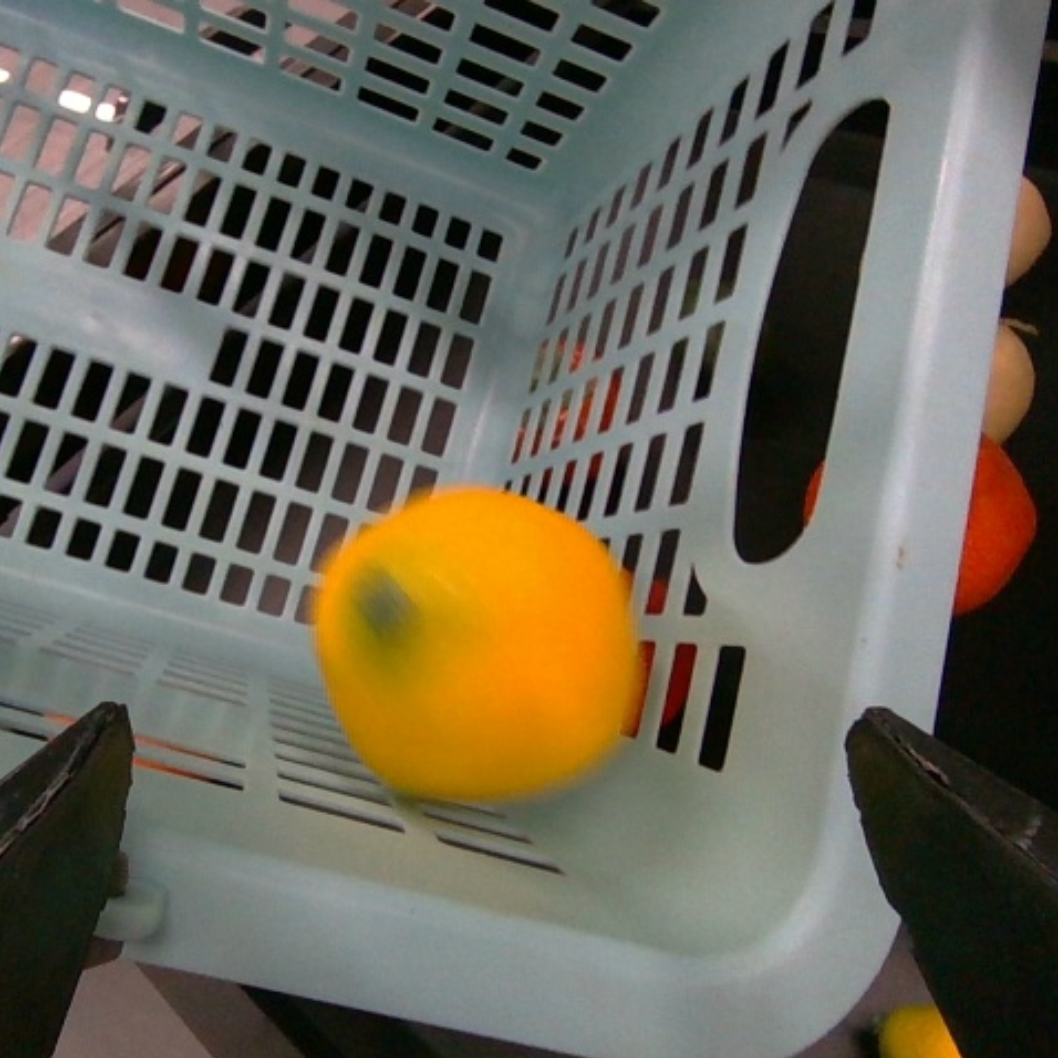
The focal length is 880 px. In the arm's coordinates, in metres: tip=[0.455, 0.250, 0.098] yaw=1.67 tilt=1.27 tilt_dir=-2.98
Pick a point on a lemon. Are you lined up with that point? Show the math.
Lemon: at (476, 642)
Spot straight below the gripper: (520, 900)
Gap right in the image: about -0.007 m
Gap up in the image: about 0.062 m
Image right, in the arm's axes = (cos(yaw), sin(yaw)) = (cos(1.67), sin(1.67)) = (-0.099, 0.995)
Image up, in the arm's axes = (-sin(yaw), cos(yaw)) = (-0.995, -0.099)
Move = gap right * image right + gap up * image up = -0.007 * (-0.099, 0.995) + 0.062 * (-0.995, -0.099) = (-0.061, -0.013) m
New position = tip + move = (0.455, 0.250) + (-0.061, -0.013) = (0.394, 0.237) m
Length of the move = sqrt((-0.061)^2 + (-0.013)^2) = 0.062 m
Lined up (within 0.02 m)? 0.062 >= 0.02, so no
